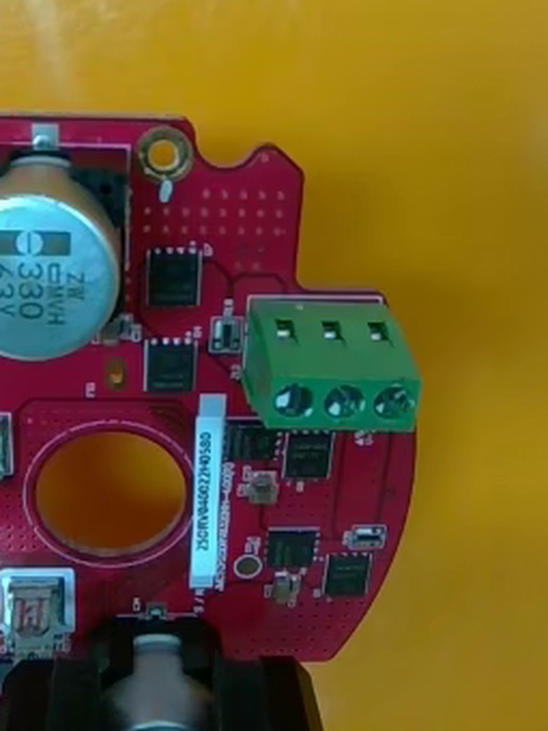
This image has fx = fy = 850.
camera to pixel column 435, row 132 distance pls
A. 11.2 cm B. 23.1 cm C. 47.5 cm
A
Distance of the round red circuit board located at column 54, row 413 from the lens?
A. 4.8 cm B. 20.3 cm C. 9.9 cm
C
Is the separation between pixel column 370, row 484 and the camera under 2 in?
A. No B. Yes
A
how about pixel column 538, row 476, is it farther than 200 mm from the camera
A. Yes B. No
B
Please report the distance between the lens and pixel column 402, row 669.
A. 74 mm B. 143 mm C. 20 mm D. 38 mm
B
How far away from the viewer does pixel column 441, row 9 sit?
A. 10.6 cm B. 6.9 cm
A
